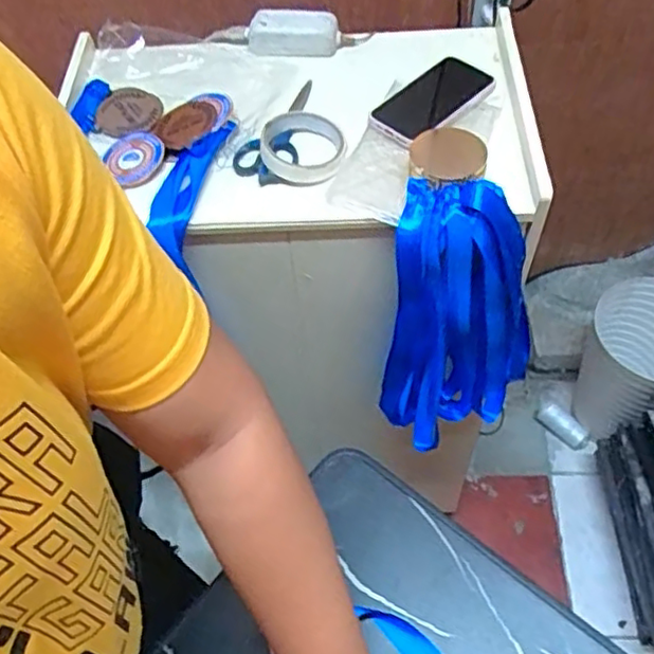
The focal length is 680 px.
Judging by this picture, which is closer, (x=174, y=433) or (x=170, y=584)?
(x=174, y=433)

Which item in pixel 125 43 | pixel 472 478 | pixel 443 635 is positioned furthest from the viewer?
pixel 472 478

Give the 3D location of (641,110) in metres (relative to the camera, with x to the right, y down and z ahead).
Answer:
(0.554, -0.381, 1.194)

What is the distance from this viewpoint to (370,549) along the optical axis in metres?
0.61

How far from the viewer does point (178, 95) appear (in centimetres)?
77.6

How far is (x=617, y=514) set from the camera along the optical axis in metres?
1.21

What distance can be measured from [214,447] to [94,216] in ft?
0.53

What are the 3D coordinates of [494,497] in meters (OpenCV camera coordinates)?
(0.343, 0.349, 1.386)

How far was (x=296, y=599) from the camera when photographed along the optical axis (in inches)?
16.30

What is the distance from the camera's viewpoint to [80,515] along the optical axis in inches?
12.27

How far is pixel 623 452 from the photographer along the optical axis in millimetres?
1193

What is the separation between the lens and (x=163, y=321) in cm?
33.4

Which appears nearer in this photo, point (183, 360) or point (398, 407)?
point (183, 360)

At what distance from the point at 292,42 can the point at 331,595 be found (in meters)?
0.63

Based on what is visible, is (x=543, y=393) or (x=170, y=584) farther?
(x=543, y=393)

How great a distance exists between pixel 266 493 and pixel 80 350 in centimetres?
14.5

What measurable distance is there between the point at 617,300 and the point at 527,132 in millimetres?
742

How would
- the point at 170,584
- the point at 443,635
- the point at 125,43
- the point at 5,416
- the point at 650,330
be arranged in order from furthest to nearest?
1. the point at 650,330
2. the point at 125,43
3. the point at 170,584
4. the point at 443,635
5. the point at 5,416

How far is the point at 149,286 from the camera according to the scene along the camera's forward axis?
0.33m

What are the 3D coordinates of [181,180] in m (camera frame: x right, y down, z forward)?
(-0.151, -0.152, 0.702)

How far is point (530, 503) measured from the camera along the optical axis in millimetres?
1381

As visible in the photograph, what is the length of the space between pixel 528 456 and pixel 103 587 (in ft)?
3.93

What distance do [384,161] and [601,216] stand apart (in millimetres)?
866
